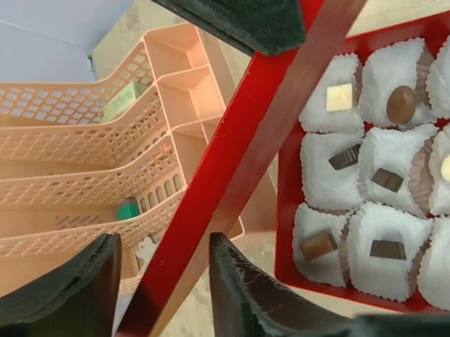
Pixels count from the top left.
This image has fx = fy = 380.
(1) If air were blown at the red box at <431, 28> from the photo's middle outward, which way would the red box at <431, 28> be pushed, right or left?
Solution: right
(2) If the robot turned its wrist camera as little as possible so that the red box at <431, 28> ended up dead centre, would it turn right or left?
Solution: right
